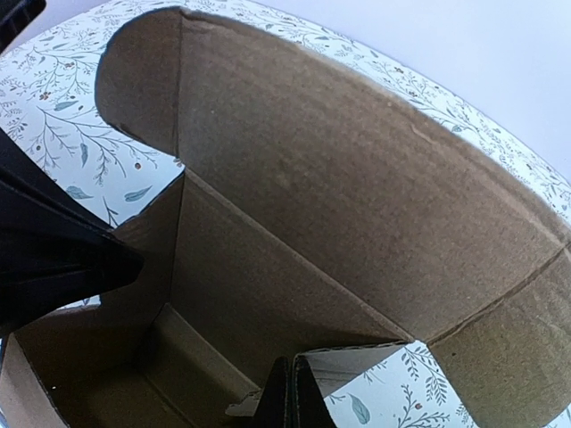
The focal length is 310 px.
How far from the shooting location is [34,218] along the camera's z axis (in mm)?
64

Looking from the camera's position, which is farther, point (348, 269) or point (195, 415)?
point (195, 415)

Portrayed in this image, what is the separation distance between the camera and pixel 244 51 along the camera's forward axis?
0.204 ft

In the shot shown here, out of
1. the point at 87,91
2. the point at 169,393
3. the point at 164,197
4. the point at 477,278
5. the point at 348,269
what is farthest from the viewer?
the point at 87,91

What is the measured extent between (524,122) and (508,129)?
0.120ft

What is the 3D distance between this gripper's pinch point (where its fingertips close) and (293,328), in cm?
1.9

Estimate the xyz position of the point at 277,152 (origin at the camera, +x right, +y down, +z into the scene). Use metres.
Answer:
(-0.002, -0.015, 0.073)

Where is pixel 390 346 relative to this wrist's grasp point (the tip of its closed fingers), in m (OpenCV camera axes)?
(0.031, -0.010, -0.007)

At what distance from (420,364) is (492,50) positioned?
517 mm

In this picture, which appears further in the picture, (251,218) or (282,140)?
(251,218)

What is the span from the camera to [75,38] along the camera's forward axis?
0.373 metres

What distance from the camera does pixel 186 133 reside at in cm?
8.9

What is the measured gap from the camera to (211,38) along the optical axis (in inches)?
2.55

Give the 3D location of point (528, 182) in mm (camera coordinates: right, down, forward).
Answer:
(406, -50, 398)

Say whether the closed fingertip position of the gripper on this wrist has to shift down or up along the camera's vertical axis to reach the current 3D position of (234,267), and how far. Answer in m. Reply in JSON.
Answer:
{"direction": "up", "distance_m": 0.031}

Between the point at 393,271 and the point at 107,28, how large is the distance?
0.578m

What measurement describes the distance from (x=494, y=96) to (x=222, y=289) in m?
0.588

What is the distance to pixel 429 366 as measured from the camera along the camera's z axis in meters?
0.211

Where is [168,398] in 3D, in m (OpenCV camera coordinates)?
(-0.074, 0.116, 0.155)

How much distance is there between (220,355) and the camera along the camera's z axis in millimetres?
168

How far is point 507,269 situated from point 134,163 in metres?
0.289

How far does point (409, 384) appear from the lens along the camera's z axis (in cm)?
20.0

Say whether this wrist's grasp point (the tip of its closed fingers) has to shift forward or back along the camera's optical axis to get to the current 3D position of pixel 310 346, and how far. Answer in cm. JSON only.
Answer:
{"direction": "forward", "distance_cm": 1.8}

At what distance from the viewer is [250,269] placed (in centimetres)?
10.8

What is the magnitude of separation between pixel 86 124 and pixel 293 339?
313 mm

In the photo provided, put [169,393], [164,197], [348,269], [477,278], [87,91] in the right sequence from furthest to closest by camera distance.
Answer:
[87,91] → [169,393] → [164,197] → [348,269] → [477,278]

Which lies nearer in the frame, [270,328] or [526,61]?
[270,328]
